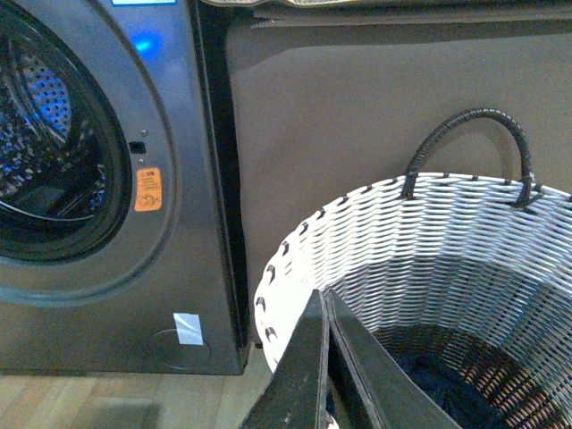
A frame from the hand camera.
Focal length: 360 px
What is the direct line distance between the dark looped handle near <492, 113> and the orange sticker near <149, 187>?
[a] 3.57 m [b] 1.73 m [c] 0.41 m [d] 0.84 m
[c] 0.41 m
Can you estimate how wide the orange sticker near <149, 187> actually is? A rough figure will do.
0.03 m.
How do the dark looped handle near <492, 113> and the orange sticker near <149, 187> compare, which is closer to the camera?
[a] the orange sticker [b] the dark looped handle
[b] the dark looped handle
